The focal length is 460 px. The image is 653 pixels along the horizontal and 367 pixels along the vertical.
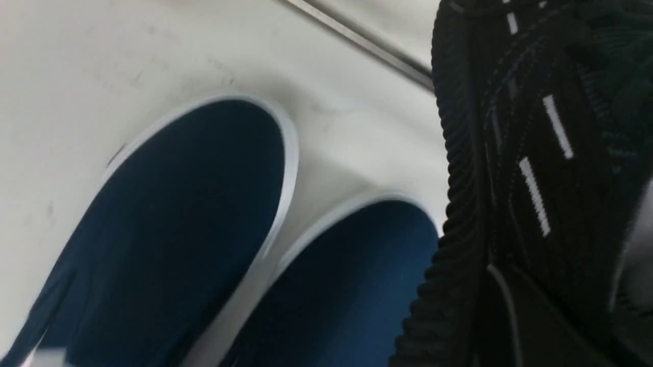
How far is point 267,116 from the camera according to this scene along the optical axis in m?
0.245

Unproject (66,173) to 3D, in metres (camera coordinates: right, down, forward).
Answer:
(-0.148, -0.008, 0.264)

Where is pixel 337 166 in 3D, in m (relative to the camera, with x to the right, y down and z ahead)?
(0.007, -0.013, 0.286)

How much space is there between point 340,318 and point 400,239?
50 mm

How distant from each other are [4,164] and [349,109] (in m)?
0.200

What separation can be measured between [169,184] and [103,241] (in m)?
0.039

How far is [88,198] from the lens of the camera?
26.5 cm

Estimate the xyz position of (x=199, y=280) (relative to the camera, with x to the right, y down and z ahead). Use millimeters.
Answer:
(-59, 44, 218)

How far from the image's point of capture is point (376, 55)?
0.294 metres

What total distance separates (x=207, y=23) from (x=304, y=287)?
168 millimetres

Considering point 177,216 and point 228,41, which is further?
point 228,41

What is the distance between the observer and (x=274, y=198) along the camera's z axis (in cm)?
24.1

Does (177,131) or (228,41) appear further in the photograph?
(228,41)

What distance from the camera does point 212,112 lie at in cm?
24.2

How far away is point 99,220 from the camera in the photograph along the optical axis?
22.3cm

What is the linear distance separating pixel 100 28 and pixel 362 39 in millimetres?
157

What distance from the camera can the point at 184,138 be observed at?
234 millimetres

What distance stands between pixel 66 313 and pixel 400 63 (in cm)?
22.9

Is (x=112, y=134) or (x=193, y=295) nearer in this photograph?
(x=193, y=295)

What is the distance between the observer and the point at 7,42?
0.264m

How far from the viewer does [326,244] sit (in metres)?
0.246
